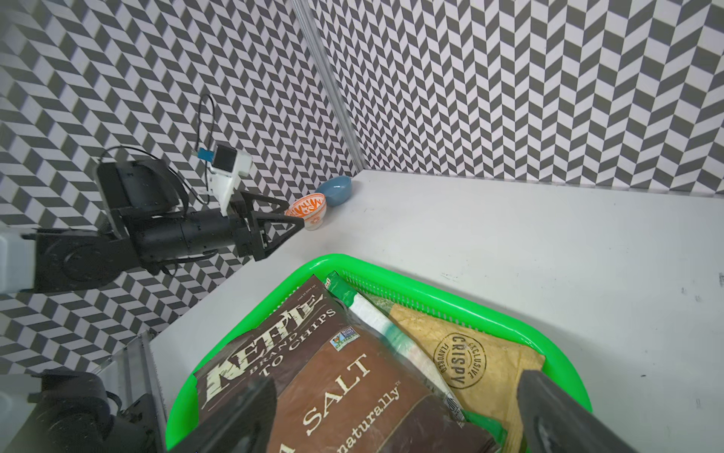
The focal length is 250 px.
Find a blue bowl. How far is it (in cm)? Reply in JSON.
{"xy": [335, 189], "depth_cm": 77.5}
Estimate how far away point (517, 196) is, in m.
0.505
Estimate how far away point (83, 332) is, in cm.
50.7
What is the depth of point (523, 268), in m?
0.381
